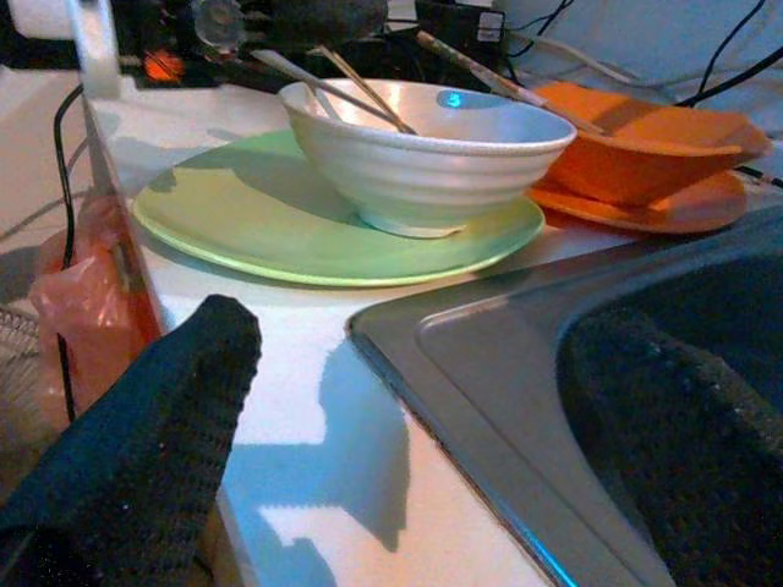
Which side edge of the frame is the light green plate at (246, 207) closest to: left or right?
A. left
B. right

A. left

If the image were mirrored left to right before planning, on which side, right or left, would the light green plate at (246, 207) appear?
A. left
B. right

B. right

